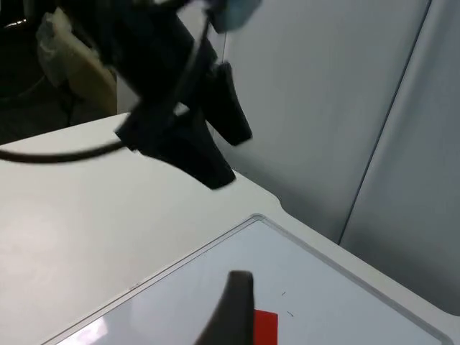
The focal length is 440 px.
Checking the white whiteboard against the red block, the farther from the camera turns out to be the white whiteboard.
